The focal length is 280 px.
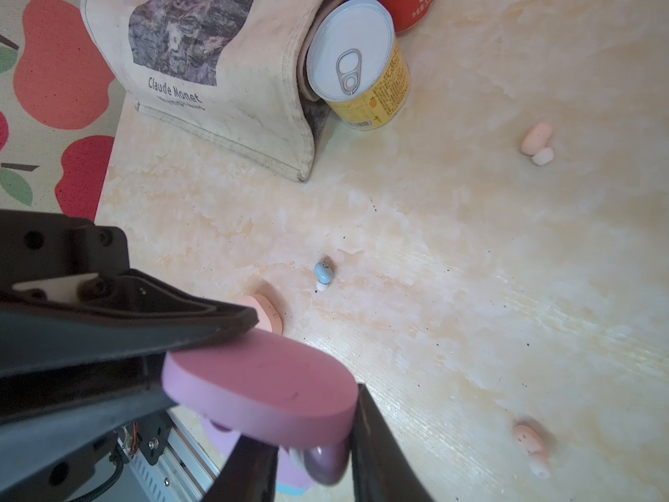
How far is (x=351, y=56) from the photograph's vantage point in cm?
22.1

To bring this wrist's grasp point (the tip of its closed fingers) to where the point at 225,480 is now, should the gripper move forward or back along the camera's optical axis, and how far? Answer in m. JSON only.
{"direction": "back", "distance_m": 0.036}

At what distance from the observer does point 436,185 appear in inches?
9.89

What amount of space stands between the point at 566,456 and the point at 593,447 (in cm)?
1.7

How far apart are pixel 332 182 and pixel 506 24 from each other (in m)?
0.184

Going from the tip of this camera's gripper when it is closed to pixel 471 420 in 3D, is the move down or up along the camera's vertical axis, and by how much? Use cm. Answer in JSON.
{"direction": "down", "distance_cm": 7.7}

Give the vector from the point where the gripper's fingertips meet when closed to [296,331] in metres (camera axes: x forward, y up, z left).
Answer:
(0.209, -0.033, 0.034)

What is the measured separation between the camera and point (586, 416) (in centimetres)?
20.8

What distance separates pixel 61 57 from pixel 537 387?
75.6cm

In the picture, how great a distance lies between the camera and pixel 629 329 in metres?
0.201

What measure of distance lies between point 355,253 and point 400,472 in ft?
0.717

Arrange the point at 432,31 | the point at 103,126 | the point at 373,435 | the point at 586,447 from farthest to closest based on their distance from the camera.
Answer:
the point at 103,126 > the point at 432,31 > the point at 586,447 > the point at 373,435

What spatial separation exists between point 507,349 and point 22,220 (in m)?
0.282

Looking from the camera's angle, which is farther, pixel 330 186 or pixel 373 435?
pixel 330 186

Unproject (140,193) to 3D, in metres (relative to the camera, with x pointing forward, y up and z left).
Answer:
(0.437, 0.089, 0.322)

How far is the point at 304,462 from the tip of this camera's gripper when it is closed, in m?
0.016

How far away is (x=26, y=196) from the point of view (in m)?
0.450

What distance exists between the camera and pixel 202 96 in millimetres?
284

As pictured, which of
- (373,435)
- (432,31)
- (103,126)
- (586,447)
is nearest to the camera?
(373,435)

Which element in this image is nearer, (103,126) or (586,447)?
(586,447)

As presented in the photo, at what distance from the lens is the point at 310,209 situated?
302mm

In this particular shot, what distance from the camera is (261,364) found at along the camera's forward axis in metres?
0.072

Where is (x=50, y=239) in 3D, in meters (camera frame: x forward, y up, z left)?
(0.087, 0.003, 0.096)

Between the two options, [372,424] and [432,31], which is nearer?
[372,424]

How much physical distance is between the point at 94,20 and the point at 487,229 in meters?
0.512

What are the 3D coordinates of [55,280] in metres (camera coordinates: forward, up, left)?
(0.082, -0.009, 0.089)

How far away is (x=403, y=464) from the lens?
0.223 ft
